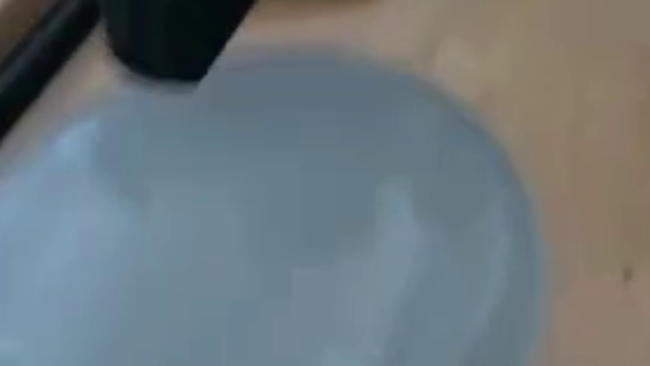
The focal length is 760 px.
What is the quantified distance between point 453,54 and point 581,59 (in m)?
0.071

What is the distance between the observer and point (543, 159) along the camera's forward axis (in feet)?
1.162

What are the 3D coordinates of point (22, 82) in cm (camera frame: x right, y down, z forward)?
(-15.5, -5.1, 45.2)

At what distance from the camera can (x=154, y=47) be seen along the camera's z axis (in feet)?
0.379

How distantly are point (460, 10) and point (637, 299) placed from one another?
0.225 metres

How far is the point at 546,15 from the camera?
0.434m

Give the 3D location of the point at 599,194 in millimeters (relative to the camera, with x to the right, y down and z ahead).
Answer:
(125, 4, 331)

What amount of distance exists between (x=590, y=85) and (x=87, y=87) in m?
0.275

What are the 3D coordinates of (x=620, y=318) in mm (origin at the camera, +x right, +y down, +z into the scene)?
(118, 53, 284)

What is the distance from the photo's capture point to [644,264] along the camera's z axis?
29.9 centimetres

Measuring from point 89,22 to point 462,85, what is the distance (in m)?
0.230

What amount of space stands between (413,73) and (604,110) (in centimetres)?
10.6

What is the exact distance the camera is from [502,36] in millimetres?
428

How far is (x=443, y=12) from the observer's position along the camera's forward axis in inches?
17.79

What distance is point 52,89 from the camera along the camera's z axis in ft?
1.524

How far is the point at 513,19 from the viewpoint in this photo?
436 millimetres

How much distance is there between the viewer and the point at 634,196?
1.069 feet
